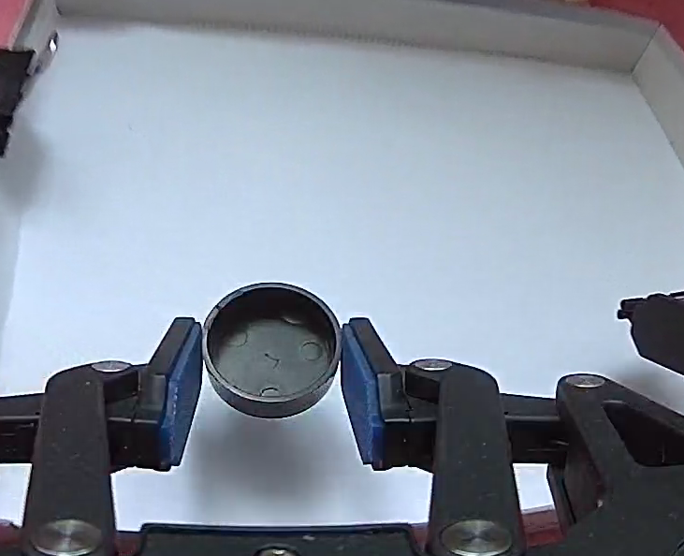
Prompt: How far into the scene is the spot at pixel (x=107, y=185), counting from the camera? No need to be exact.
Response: Approx. 226 mm.

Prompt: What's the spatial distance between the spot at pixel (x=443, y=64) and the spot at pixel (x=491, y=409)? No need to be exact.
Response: Approx. 244 mm.

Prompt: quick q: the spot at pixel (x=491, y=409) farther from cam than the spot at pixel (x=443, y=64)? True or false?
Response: False.

